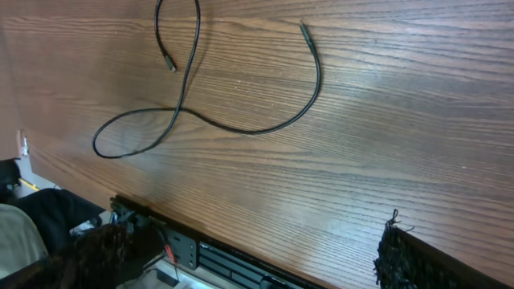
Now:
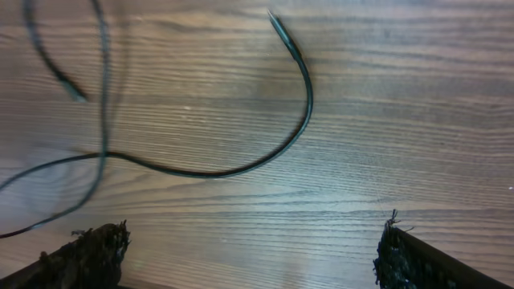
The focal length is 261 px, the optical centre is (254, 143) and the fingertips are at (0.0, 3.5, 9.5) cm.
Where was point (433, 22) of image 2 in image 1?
[407, 35]
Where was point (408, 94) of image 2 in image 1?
[388, 84]
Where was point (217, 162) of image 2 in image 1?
[251, 123]
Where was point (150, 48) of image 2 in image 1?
[223, 39]
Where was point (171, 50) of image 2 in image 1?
[236, 41]
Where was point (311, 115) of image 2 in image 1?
[319, 94]
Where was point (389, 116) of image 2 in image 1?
[374, 99]
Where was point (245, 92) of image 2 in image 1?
[278, 73]
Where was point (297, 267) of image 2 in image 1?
[297, 217]
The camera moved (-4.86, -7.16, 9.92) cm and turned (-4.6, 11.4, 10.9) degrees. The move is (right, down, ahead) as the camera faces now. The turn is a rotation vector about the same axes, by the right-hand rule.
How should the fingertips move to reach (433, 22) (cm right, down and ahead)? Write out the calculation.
In image 1: (407, 35)
Lens distortion: small
With the camera's turn undone = (407, 35) rotated by (4.6, -11.4, -10.9) degrees = (325, -2)
Disparity in x = 325 − 433 = -108 px
Pixels from centre = 325 − 254 = 71 px
Depth = (focal length × move right − pixels from centre × move ahead) ÷ disparity = (261 × (-4.86) − 71 × 9.92) ÷ (-108) = (-1268.46 − 704.32) ÷ (-108) = -1972.78 ÷ (-108) = 18.3 cm
Right of the camera ≈ 12.7 cm
Down from the camera ≈ -8.6 cm
Offset = (right, down, depth) − fingertips = (12.7, -8.6, 18.3) − (0.0, 3.5, 9.5) = (12.7, -12.1, 8.8) cm
Between the fingers? no
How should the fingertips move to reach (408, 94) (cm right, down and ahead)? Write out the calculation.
In image 1: (388, 84)
Lens distortion: small
With the camera's turn undone = (388, 84) rotated by (4.6, -11.4, -10.9) degrees = (316, 48)
Disparity in x = 316 − 408 = -92 px
Pixels from centre = 316 − 254 = 62 px
Depth = (focal length × move right − pixels from centre × move ahead) ÷ disparity = (261 × (-4.86) − 62 × 9.92) ÷ (-92) = (-1268.46 − 615.04) ÷ (-92) = -1883.5 ÷ (-92) = 20.5 cm
Right of the camera = (x − centre x) × depth ÷ focal length = (408 − 254) × 20.5 ÷ 261 = 12.1 cm
Down from the camera = (y − centre y) × depth ÷ focal length = (94 − 143) × 20.5 ÷ 261 = -3.8 cm
Offset = (right, down, depth) − fingertips = (12.1, -3.8, 20.5) − (0.0, 3.5, 9.5) = (12.1, -7.3, 11.0) cm
Between the fingers? no
